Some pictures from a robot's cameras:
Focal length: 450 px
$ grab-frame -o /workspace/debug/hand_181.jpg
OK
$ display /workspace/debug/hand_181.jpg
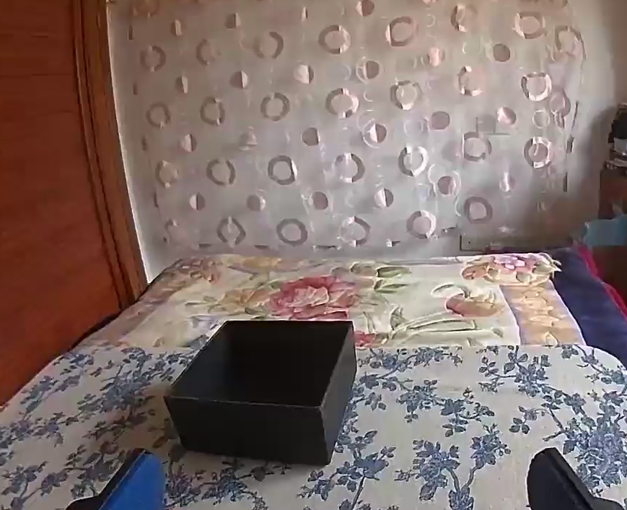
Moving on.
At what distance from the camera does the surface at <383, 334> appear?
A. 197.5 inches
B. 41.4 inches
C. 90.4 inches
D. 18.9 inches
B.
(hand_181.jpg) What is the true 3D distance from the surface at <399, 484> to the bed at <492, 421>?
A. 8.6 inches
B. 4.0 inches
B.
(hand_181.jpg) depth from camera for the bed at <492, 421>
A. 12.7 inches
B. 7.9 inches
A.
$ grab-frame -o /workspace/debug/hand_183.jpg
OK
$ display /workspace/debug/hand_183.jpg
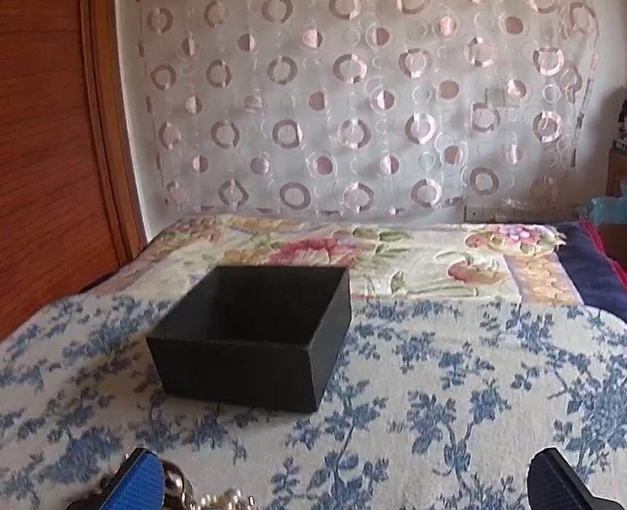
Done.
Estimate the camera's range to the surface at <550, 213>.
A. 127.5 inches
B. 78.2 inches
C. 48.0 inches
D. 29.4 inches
B.
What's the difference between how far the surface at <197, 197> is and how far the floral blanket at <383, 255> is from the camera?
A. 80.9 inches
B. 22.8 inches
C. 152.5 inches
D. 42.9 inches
D.
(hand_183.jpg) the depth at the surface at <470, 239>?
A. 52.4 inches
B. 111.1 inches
A.
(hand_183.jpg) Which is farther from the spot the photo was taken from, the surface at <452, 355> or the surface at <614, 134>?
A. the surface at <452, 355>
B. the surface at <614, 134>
B.
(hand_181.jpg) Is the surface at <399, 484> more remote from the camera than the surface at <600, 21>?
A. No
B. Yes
A.
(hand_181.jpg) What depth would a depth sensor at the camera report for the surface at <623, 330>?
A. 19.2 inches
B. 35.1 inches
B.
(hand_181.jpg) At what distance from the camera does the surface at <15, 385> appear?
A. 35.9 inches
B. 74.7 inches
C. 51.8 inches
A.
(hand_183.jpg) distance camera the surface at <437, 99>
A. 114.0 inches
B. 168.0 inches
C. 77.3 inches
C.
